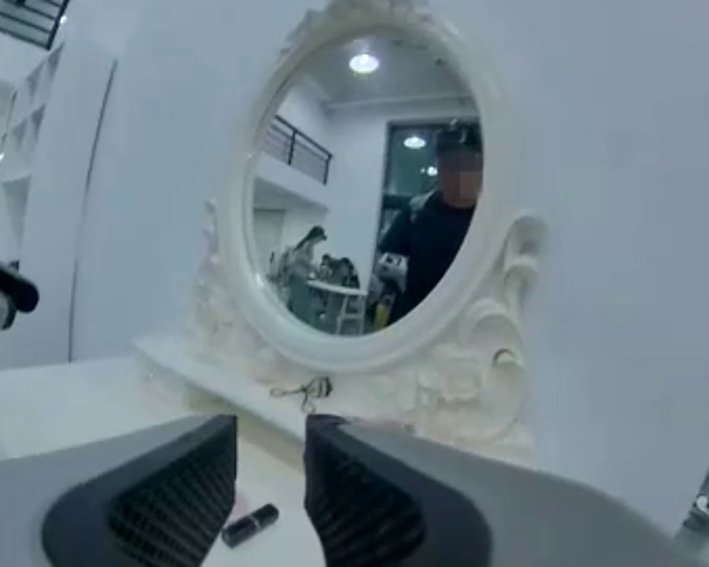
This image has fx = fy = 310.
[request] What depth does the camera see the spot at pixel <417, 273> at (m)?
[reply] I'd say 0.515 metres.
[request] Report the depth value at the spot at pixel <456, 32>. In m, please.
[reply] Close to 0.427 metres.
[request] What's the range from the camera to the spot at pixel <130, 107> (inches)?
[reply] It's about 35.0 inches away.
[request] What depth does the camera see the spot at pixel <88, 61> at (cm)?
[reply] About 86.3 centimetres from the camera.
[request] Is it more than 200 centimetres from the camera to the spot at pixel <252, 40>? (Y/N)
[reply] N
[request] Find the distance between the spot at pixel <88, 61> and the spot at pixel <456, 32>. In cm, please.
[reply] About 148.8 centimetres.
